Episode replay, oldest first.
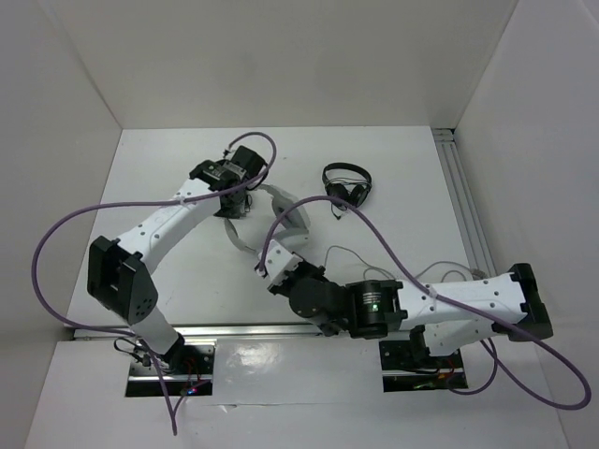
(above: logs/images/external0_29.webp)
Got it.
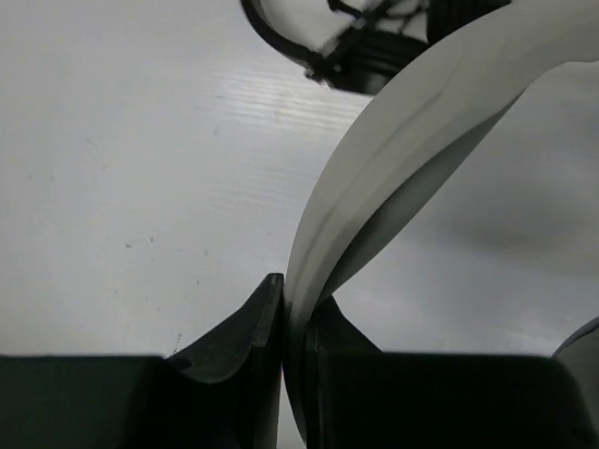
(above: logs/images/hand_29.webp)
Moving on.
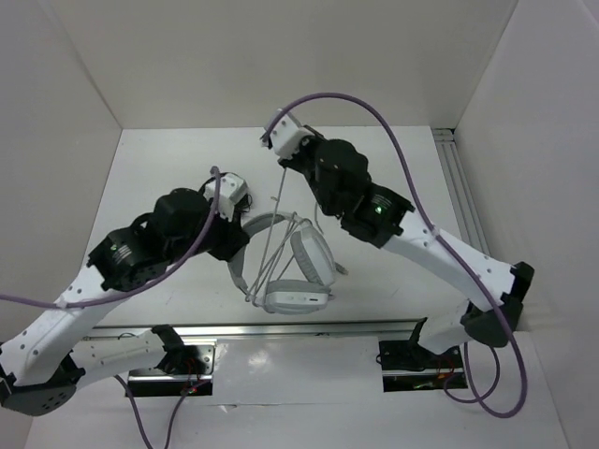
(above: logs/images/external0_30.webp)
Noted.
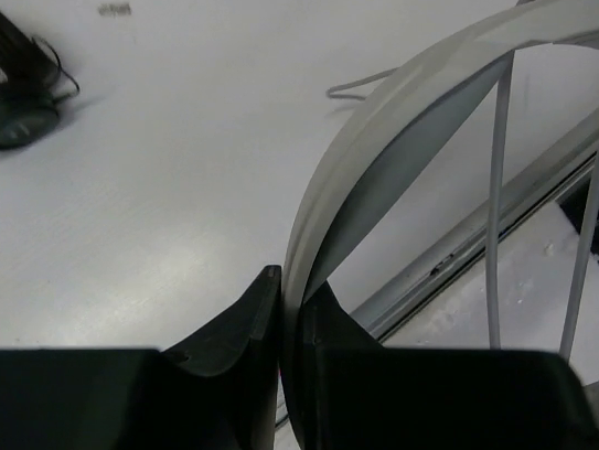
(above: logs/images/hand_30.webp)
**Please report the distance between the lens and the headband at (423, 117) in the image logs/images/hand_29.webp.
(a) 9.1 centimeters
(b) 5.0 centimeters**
(a)

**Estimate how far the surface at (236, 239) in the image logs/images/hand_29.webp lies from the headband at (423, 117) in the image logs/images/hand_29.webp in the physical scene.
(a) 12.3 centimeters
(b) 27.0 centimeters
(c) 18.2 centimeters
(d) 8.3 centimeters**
(b)

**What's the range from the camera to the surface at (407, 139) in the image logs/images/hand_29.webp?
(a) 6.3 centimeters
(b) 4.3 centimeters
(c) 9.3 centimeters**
(c)

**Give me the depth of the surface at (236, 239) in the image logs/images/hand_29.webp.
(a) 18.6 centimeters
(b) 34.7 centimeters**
(b)

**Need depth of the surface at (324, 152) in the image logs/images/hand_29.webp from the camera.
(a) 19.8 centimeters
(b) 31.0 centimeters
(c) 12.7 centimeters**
(b)

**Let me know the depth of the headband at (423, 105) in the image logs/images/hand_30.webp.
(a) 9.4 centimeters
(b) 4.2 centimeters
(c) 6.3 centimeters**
(a)

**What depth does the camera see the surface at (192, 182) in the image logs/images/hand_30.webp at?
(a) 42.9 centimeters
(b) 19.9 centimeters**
(a)

